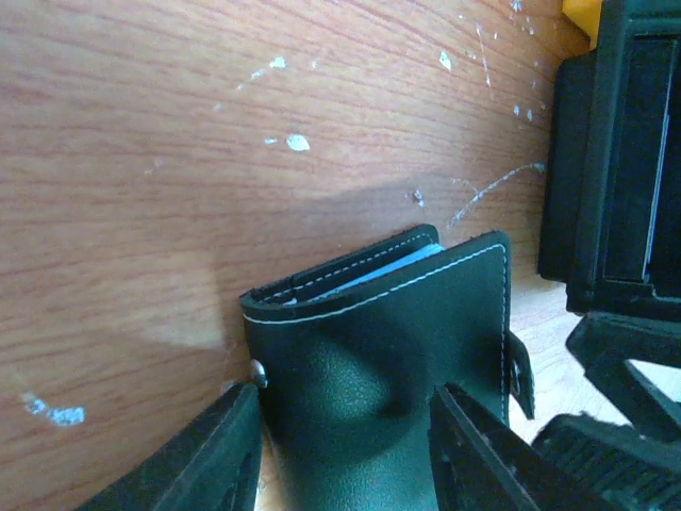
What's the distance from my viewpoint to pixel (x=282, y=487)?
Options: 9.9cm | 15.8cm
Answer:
9.9cm
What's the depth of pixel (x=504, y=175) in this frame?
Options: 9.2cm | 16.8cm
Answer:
16.8cm
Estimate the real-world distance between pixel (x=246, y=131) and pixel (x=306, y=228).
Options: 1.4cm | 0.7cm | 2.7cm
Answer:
2.7cm
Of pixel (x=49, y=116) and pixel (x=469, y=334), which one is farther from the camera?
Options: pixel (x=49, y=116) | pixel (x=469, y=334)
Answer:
pixel (x=469, y=334)
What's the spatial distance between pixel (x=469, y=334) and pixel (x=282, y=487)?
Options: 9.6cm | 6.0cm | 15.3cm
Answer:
6.0cm
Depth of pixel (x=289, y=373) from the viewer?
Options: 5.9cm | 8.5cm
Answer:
8.5cm
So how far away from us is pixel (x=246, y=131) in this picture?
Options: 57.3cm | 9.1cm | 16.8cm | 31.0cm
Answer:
9.1cm
